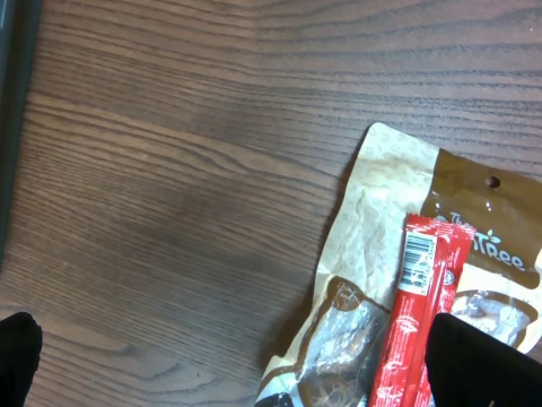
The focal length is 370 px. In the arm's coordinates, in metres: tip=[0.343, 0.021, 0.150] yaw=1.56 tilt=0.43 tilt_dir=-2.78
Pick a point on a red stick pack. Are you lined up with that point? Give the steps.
Red stick pack: at (437, 241)
Spot straight below the gripper: (263, 241)
Error right in the picture ≈ 0.098 m
Error up in the picture ≈ 0.009 m
Picture right, in the arm's axes = (cos(yaw), sin(yaw)) = (cos(1.56), sin(1.56)) = (0.011, 1.000)
Picture up, in the arm's axes = (-sin(yaw), cos(yaw)) = (-1.000, 0.011)
Move = error right · picture right + error up · picture up = 0.098 · (0.011, 1.000) + 0.009 · (-1.000, 0.011) = (-0.008, 0.098) m
New position = tip + move = (0.343, 0.021) + (-0.008, 0.098) = (0.335, 0.119) m
Distance to move = √((-0.008)² + 0.098²) = 0.098 m
Lined up (within 0.02 m)? 0.098 ≥ 0.02, so no
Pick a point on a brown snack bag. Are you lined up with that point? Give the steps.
Brown snack bag: at (523, 280)
Spot straight below the gripper: (263, 241)
Error right in the picture ≈ 0.148 m
Error up in the picture ≈ -0.013 m
Picture right, in the arm's axes = (cos(yaw), sin(yaw)) = (cos(1.56), sin(1.56)) = (0.011, 1.000)
Picture up, in the arm's axes = (-sin(yaw), cos(yaw)) = (-1.000, 0.011)
Move = error right · picture right + error up · picture up = 0.148 · (0.011, 1.000) + (-0.013) · (-1.000, 0.011) = (0.015, 0.148) m
New position = tip + move = (0.343, 0.021) + (0.015, 0.148) = (0.358, 0.169) m
Distance to move = √(0.015² + 0.148²) = 0.149 m
Lined up (within 0.02 m)? 0.149 ≥ 0.02, so no
